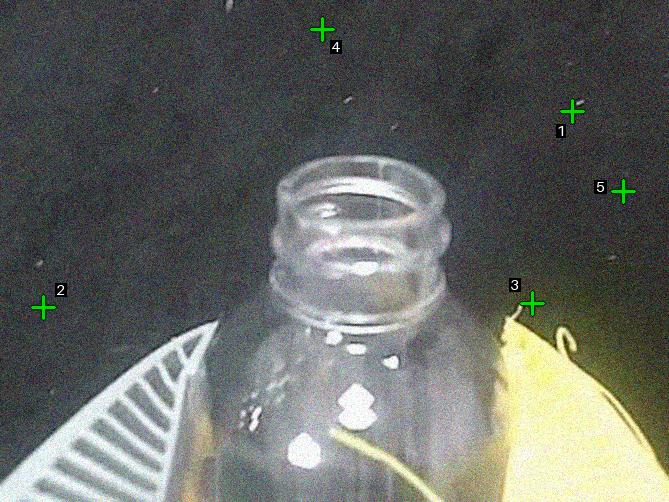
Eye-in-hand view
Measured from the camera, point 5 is 17.6 centimeters away.
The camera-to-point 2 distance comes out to 18.7 centimeters.
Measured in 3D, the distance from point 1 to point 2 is 12.7 centimeters.
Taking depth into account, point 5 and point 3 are 3.1 centimeters apart.
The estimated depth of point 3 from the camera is 17.9 centimeters.
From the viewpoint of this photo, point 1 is 17.5 centimeters away.
